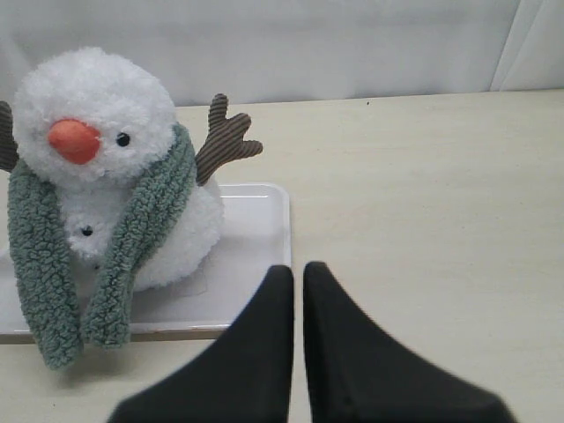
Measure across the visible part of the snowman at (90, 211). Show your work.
True size ≈ 18.6 cm
Opposite edges: (32, 332), (155, 78)
Size in the image = sqrt((155 - 32)^2 + (332 - 78)^2) = 282 px
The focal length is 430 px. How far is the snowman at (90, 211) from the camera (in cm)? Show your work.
Distance = focal length * true size / size in the image = 430 * 18.6 / 282 = 28.4 cm
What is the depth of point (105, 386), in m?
0.29
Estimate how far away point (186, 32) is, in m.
0.64
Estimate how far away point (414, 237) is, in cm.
41.7
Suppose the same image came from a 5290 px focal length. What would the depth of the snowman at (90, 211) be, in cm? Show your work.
Distance = focal length * true size / size in the image = 5290 * 18.6 / 282 = 348.9 cm
